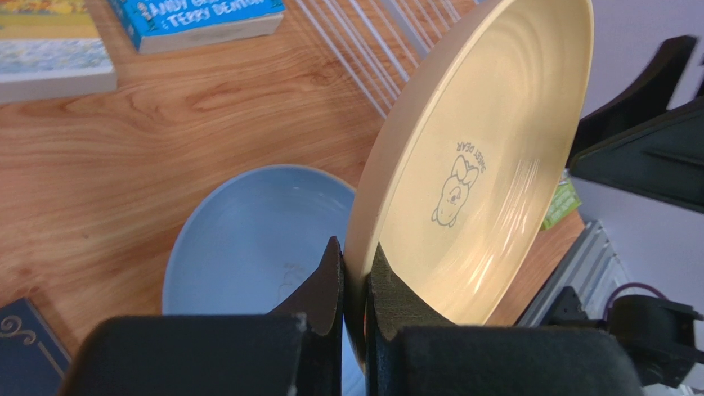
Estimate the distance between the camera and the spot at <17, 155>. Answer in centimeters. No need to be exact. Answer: 23 cm
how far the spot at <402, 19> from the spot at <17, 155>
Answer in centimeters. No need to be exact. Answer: 44 cm
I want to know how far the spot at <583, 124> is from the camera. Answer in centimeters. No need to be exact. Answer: 25 cm
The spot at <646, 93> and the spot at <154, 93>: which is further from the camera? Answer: The spot at <154, 93>
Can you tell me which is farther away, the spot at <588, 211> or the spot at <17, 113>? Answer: The spot at <588, 211>
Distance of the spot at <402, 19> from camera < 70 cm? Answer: Yes
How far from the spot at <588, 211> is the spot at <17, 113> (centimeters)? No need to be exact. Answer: 82 cm
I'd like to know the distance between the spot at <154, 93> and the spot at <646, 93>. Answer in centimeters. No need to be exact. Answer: 35 cm
